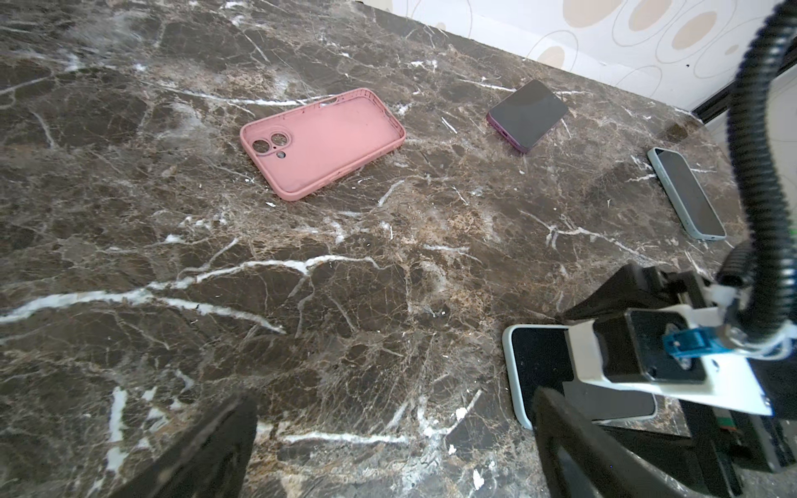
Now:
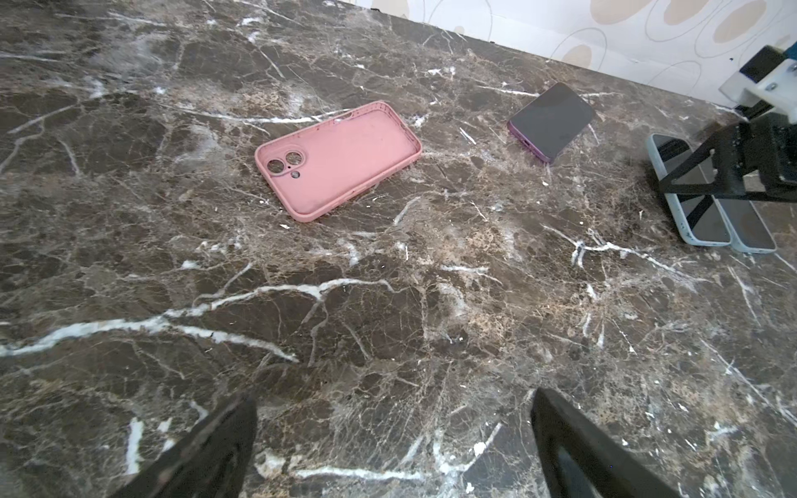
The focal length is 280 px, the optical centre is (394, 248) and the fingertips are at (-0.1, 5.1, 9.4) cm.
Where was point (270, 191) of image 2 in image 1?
[256, 170]
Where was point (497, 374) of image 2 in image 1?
[478, 346]
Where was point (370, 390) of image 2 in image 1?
[357, 360]
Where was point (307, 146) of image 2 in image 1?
[292, 128]
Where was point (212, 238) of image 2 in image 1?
[196, 214]
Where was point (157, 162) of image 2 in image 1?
[138, 137]
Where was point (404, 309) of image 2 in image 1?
[389, 285]
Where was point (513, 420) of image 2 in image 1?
[492, 387]
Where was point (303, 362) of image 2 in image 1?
[290, 333]
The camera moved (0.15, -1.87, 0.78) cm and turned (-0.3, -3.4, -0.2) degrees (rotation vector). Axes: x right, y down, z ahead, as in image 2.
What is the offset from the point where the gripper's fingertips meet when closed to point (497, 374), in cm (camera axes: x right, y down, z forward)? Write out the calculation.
Match in image 1: (478, 346)
Lens distortion: small
With the camera's turn undone = (478, 346) rotated by (0.3, 3.4, 0.2) degrees = (496, 347)
Disparity in y = 347 - 374 = -27 px
Pixels from centre = 347 - 248 = 99 px
Depth = (focal length × move down - pixels from centre × move ahead) / disparity = (280 × (-1.87) - 99 × 0.78) / (-27) = (-523.6 - 77.22) / (-27) = -600.82 / (-27) = 22.3 cm
Right of the camera ≈ 8.2 cm
Down from the camera ≈ 9.4 cm
Offset = (right, down, depth) - fingertips = (8.2, 9.4, 22.3) - (-0.1, 5.1, 9.4) = (8.3, 4.3, 12.9) cm
Is that point where the fingertips would close? no
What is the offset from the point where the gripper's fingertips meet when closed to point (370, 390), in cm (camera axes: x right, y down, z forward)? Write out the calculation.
Match in image 1: (357, 360)
Lens distortion: small
With the camera's turn undone = (357, 360) rotated by (0.3, 3.4, 0.2) degrees = (373, 358)
Disparity in y = 358 - 390 = -32 px
Pixels from centre = 358 - 248 = 110 px
Depth = (focal length × move down - pixels from centre × move ahead) / disparity = (280 × (-1.87) - 110 × 0.78) / (-32) = (-523.6 - 85.8) / (-32) = -609.4 / (-32) = 19.0 cm
Right of the camera ≈ -1.6 cm
Down from the camera ≈ 9.1 cm
Offset = (right, down, depth) - fingertips = (-1.6, 9.1, 19.0) - (-0.1, 5.1, 9.4) = (-1.5, 4.0, 9.6) cm
Is that point where the fingertips would close? no
